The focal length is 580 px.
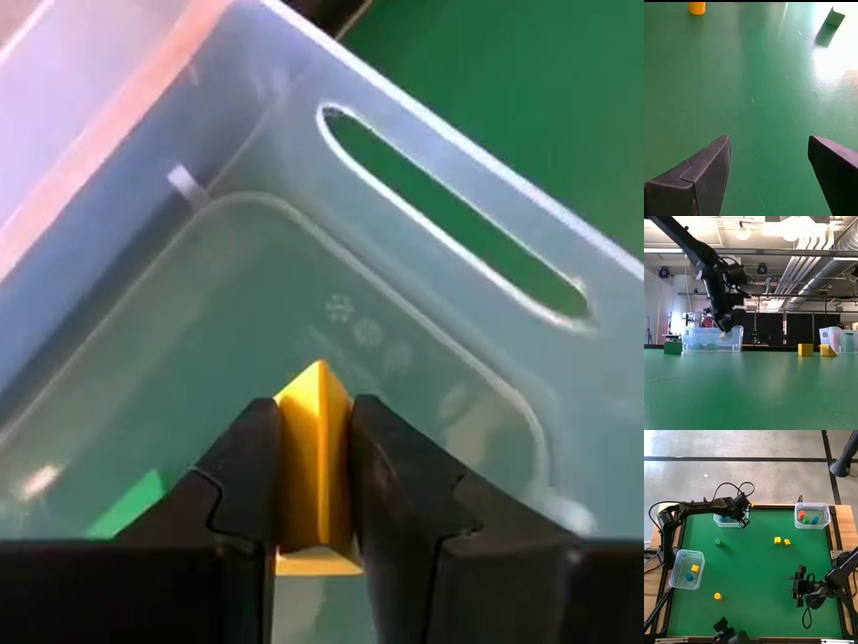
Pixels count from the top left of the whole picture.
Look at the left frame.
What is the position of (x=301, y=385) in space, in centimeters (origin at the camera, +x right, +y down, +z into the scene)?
(-0.4, 1.0, 9.5)

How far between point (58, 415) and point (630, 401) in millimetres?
152

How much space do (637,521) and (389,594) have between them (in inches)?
3.78

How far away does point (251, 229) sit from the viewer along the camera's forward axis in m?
0.16

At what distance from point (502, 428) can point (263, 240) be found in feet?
0.26

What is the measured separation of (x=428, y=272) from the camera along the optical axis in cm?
15.6

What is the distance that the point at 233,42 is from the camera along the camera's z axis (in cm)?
15.3

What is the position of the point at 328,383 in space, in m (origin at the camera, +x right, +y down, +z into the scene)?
(0.001, 0.010, 0.094)

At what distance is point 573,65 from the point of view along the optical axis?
159mm

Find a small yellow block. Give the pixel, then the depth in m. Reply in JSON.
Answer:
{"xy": [311, 456], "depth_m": 0.087}

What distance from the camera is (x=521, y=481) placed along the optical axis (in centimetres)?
14.9

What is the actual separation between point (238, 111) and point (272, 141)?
0.01 m

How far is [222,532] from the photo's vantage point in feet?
0.19

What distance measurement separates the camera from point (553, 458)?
0.489ft

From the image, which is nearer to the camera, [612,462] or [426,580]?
[426,580]

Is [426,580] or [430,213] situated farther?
[430,213]

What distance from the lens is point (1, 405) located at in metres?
0.16
